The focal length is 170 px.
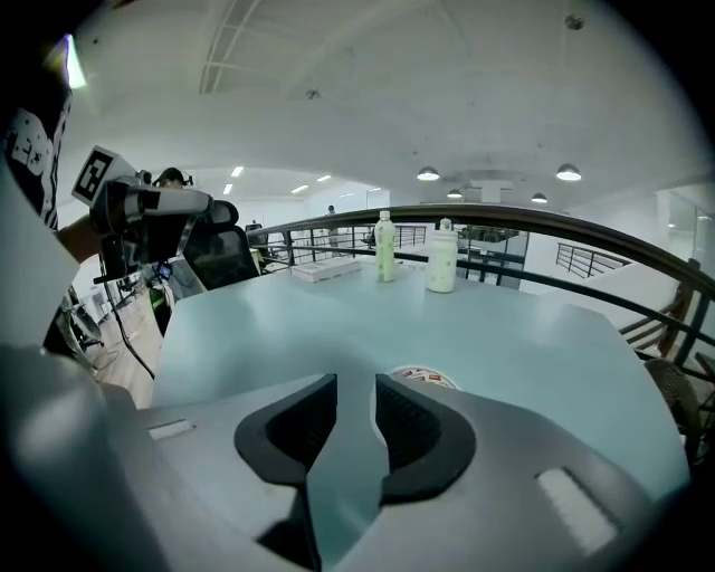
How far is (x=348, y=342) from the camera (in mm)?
276

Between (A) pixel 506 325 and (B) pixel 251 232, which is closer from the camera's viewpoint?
(A) pixel 506 325

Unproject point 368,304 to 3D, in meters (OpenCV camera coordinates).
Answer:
(0.031, 0.038, 0.407)

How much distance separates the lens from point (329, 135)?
277.9 centimetres

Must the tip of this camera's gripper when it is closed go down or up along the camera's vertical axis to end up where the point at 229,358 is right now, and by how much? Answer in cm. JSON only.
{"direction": "down", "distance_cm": 6.3}

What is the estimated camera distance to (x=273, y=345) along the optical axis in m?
0.269

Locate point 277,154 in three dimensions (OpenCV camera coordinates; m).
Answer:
(-1.517, -2.619, 2.620)

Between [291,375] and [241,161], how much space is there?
3.808 m

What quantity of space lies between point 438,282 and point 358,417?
1.275 ft

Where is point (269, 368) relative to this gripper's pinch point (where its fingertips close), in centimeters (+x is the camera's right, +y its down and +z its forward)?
(-11.8, 6.3, 11.3)

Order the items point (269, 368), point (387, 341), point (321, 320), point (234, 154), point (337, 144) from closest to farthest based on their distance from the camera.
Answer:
1. point (269, 368)
2. point (387, 341)
3. point (321, 320)
4. point (234, 154)
5. point (337, 144)

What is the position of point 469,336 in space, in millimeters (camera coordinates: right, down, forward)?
(207, 87, 267)

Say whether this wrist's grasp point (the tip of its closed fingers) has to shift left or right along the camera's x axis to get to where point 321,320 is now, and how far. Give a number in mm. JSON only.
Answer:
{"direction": "left", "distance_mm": 65}

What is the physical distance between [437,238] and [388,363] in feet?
1.123

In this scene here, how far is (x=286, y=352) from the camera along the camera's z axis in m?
0.253

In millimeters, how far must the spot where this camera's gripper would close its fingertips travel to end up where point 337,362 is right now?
138

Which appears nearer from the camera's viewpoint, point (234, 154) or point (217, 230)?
point (217, 230)

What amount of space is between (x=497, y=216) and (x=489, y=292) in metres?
0.279

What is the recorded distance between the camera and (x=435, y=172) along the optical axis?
10.789 ft

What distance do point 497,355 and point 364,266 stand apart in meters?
0.616

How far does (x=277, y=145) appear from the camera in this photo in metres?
2.479

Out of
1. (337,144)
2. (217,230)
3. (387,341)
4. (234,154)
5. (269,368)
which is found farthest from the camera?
(337,144)

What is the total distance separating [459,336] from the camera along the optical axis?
0.271m

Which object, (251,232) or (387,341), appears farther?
(251,232)

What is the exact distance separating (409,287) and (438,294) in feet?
0.290

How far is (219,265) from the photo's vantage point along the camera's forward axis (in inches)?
28.75

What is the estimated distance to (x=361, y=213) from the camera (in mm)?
884
